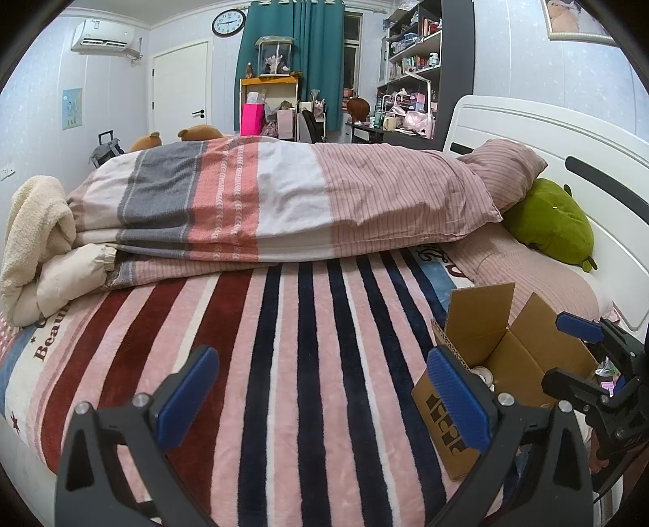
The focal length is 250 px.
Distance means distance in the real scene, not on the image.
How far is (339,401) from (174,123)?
3.421 metres

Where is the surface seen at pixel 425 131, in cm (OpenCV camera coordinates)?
(65.5, -92.4, 131.5)

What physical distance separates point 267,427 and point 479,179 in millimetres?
685

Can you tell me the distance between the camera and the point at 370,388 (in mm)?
328

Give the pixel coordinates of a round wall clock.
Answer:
(228,22)

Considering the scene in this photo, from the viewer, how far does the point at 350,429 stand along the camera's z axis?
275mm

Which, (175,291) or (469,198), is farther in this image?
(469,198)

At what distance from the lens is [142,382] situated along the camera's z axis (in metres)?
0.282

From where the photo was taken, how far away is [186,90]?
6.709ft

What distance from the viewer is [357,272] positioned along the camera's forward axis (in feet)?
1.876

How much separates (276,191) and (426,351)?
0.445 meters

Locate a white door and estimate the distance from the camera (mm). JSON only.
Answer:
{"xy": [180, 103], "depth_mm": 2134}

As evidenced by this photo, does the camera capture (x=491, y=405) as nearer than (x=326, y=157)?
Yes

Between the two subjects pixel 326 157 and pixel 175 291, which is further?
pixel 326 157

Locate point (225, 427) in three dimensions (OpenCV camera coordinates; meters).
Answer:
(-0.126, 0.197, 0.258)

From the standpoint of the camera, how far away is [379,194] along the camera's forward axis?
1.795ft

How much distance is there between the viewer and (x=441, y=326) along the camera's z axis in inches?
16.98

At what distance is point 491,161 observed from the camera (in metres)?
0.501

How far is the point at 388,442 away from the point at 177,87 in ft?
11.706
